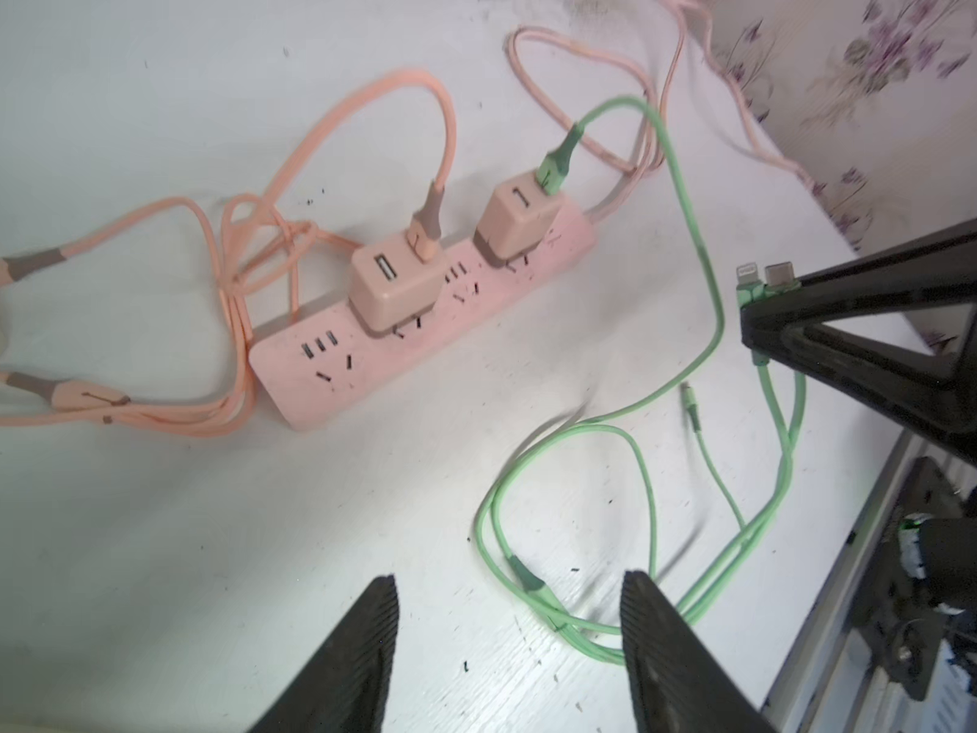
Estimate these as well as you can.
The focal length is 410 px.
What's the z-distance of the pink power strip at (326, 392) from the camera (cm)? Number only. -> 20.0
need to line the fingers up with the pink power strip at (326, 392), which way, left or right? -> left
